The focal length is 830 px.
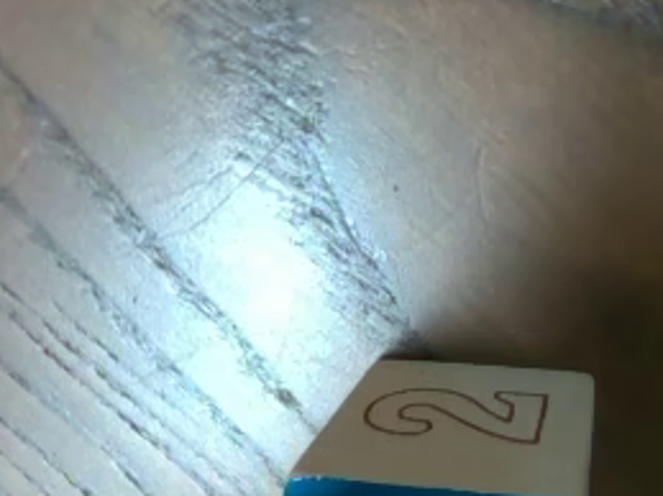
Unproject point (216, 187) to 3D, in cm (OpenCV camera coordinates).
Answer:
(-1.4, -0.7, 11.0)

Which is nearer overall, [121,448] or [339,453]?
[339,453]

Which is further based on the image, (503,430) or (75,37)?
(75,37)

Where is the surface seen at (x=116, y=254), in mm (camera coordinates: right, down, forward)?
(-28, 1, 118)

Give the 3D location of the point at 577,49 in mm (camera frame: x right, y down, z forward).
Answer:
(27, -22, 91)

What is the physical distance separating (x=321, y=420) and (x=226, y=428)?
0.047 ft

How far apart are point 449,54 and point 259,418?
5.6cm

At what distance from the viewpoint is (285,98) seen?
10.4 cm

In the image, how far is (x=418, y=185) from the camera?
101 millimetres

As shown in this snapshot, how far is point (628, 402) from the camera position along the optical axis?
9.9cm

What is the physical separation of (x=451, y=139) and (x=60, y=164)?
5.2 centimetres

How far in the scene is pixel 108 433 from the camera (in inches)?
4.98

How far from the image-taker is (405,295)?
0.105m

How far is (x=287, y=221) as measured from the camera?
10.8 cm

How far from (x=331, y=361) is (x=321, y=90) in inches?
1.38

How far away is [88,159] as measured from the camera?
0.379ft

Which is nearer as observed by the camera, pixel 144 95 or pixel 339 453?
pixel 339 453

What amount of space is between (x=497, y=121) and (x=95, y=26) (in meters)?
0.051

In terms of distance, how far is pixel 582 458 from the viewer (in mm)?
80

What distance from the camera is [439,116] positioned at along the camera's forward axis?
3.85 inches
